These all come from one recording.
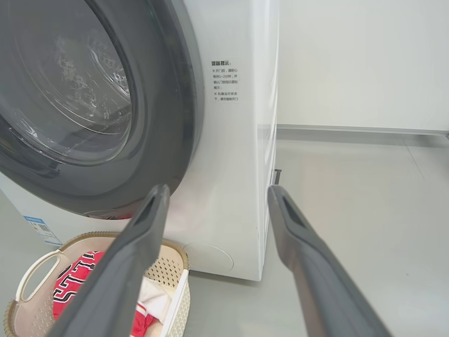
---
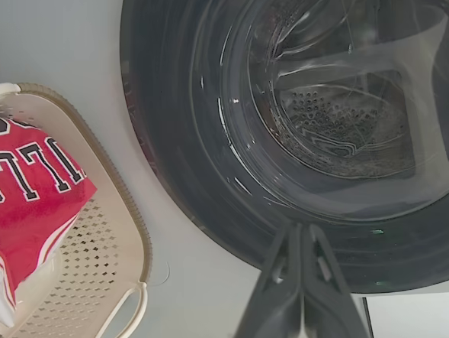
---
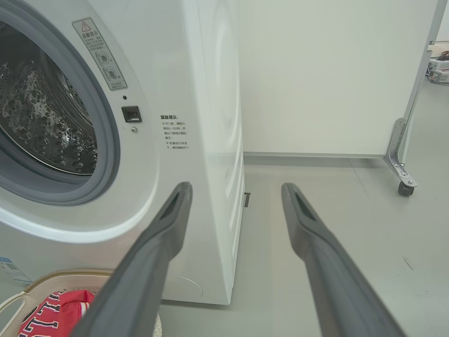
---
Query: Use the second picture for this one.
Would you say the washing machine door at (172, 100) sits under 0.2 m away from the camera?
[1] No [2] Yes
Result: [1]
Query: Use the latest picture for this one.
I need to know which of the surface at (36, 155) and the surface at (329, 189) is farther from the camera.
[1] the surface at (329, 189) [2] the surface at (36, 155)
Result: [1]
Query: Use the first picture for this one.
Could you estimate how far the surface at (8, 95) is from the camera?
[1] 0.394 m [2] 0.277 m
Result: [1]
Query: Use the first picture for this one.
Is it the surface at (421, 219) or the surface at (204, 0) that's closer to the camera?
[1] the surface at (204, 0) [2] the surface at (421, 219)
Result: [1]
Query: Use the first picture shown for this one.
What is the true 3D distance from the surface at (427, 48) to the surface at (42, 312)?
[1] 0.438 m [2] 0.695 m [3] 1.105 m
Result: [3]
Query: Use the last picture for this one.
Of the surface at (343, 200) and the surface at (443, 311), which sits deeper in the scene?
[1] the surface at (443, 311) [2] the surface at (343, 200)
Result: [2]
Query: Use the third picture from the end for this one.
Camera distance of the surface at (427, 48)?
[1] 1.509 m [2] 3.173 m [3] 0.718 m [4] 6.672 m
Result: [3]
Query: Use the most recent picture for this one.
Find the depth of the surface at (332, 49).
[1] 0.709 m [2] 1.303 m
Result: [1]
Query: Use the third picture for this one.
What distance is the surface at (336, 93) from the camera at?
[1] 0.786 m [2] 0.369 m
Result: [1]
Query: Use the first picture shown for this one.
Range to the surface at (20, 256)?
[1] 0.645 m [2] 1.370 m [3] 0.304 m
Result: [1]
